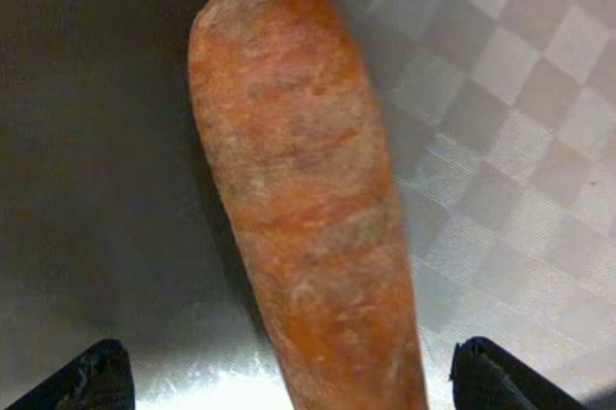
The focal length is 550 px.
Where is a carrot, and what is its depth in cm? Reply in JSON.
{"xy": [281, 98], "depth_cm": 7.4}
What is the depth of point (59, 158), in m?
0.09
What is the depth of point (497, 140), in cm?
11.2
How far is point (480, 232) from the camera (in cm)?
11.5
